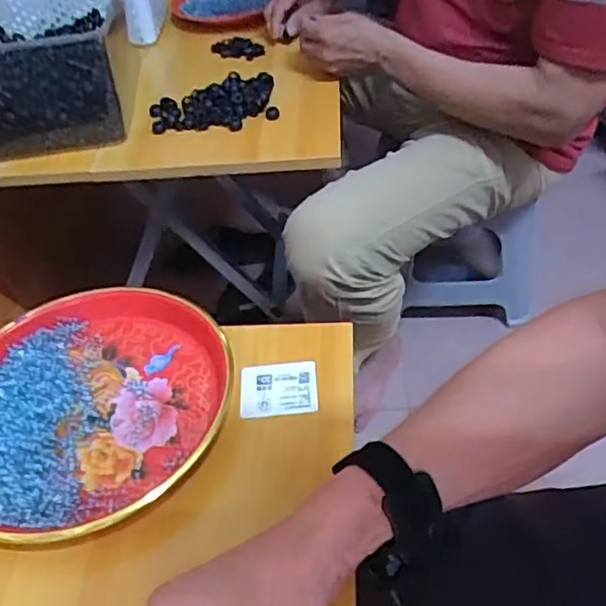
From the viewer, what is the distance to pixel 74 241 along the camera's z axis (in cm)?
102.6

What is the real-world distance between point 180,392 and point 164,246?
1.955ft

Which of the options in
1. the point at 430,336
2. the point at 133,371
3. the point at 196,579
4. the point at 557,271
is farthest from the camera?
the point at 557,271

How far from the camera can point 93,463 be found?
1.472ft

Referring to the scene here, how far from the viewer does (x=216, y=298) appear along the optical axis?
1.146m

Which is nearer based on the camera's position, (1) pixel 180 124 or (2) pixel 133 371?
(2) pixel 133 371

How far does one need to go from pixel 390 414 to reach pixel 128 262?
51.5 centimetres

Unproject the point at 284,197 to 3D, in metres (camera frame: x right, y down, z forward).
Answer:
(-0.035, -0.202, 1.192)

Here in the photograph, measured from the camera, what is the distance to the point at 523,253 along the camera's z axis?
139.9 cm

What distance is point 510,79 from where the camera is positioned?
680 mm

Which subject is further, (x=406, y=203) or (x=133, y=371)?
(x=406, y=203)

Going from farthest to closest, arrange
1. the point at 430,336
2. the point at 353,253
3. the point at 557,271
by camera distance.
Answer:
the point at 557,271 → the point at 430,336 → the point at 353,253

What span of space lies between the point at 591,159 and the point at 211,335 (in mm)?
1049

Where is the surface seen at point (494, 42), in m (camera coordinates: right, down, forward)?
(0.210, -0.285, 0.673)

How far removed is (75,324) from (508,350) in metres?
0.355

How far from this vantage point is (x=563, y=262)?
1.446 meters

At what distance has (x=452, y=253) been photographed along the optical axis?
1.247 m

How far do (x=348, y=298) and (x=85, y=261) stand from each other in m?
0.561

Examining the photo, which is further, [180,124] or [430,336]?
[430,336]

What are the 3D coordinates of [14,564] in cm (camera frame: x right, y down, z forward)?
(-18.8, 17.0, 41.6)

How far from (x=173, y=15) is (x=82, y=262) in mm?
425

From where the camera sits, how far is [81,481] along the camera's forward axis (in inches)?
17.23

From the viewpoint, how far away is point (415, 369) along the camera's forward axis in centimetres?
105.6
